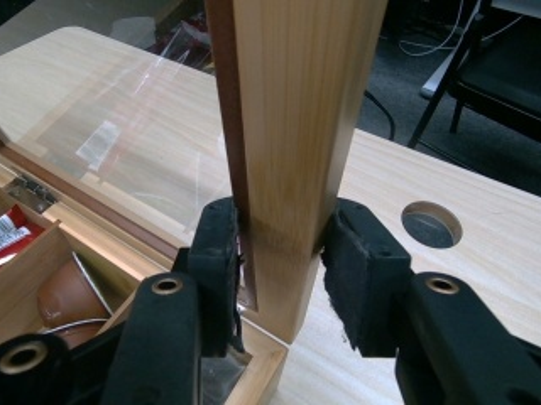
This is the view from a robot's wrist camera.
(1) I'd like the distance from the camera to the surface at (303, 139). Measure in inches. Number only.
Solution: 2.6
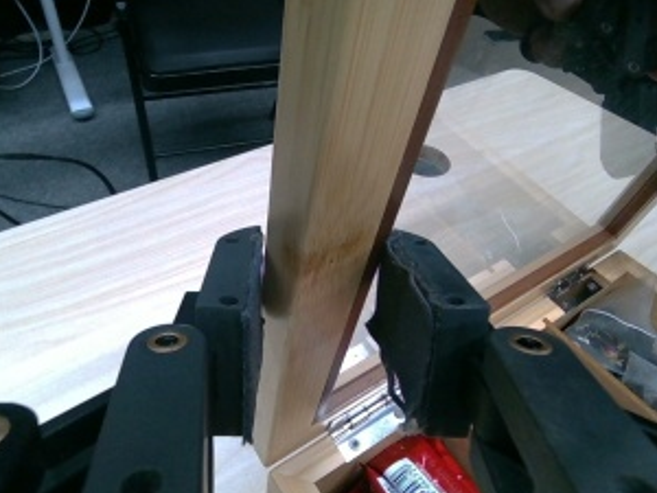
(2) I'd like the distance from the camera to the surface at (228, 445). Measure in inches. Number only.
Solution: 9.7
